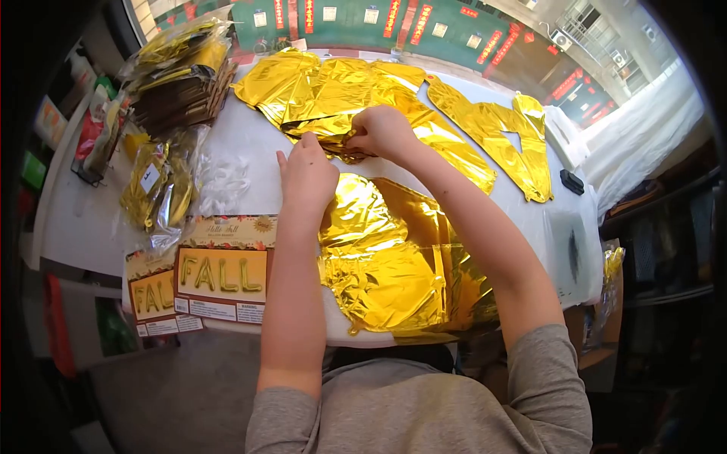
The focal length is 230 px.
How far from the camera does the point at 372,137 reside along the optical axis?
1.011 ft

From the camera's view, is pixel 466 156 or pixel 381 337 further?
pixel 466 156

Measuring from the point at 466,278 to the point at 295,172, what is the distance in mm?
305

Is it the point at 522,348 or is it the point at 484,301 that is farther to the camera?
the point at 484,301

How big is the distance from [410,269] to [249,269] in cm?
24.1

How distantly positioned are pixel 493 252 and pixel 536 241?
0.25 metres

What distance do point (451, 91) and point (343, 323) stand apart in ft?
1.78

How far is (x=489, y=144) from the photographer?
0.43 m

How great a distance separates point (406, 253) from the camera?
0.36m

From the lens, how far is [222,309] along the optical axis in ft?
0.94

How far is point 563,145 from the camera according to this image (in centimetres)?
46.0

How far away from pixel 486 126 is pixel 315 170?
418mm

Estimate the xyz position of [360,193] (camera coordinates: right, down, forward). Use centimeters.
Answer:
(-1.8, -7.6, 36.5)

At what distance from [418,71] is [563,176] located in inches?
18.76

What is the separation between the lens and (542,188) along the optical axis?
0.43 m

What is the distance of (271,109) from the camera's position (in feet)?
1.20

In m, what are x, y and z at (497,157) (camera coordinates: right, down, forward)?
(0.273, -0.181, 0.428)

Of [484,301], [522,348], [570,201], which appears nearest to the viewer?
[522,348]

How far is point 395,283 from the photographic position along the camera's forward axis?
0.34 meters

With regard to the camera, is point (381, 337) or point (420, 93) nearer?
point (381, 337)

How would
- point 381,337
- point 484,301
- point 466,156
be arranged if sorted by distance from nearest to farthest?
1. point 381,337
2. point 484,301
3. point 466,156

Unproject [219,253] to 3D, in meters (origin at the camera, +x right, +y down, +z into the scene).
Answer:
(-0.229, 0.018, 0.298)

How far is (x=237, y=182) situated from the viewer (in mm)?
330
